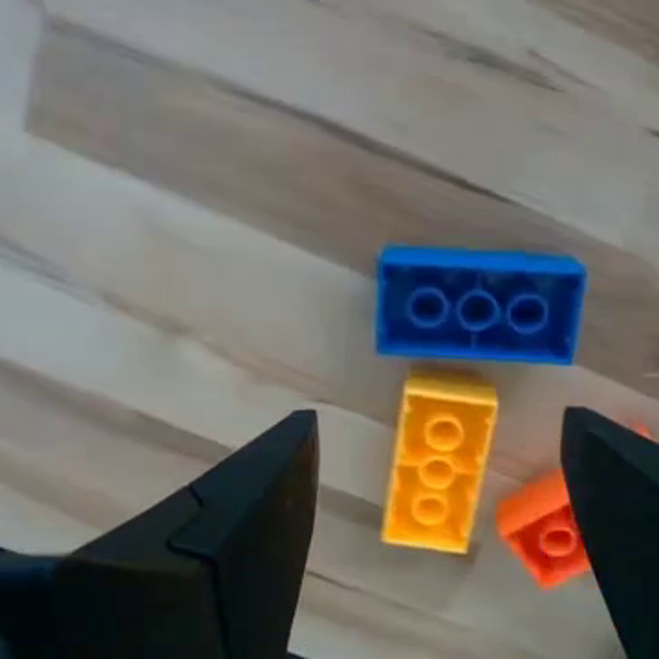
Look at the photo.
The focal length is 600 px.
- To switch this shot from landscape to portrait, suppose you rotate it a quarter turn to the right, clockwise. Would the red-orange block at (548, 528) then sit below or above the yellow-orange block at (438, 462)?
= below
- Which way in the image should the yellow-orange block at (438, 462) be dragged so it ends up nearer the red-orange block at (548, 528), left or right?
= right
